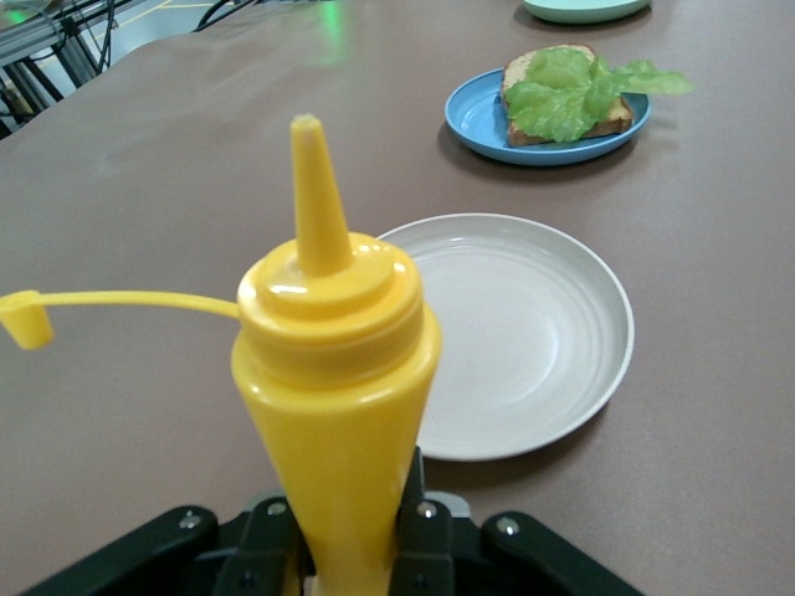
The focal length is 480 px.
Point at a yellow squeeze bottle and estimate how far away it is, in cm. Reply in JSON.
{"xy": [336, 353], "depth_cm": 7.8}
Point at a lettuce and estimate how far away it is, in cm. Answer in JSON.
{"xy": [567, 92], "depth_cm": 46.1}
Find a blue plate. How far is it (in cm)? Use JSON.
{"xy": [473, 108], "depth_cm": 53.0}
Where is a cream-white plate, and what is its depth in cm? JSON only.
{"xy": [534, 313], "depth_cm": 32.3}
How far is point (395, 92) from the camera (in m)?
0.606
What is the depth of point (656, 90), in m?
0.446
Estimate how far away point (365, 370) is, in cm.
8.1
